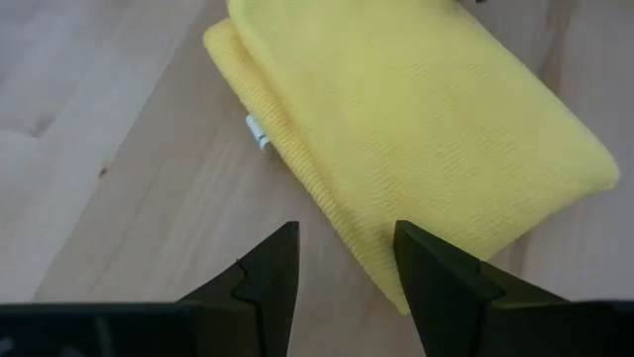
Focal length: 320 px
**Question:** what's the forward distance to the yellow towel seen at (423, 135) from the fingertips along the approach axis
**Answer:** 24 millimeters

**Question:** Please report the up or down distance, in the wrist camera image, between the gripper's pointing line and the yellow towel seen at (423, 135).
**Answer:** Up: 30 millimeters

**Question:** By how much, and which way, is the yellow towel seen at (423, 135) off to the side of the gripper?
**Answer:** Right: 29 millimeters

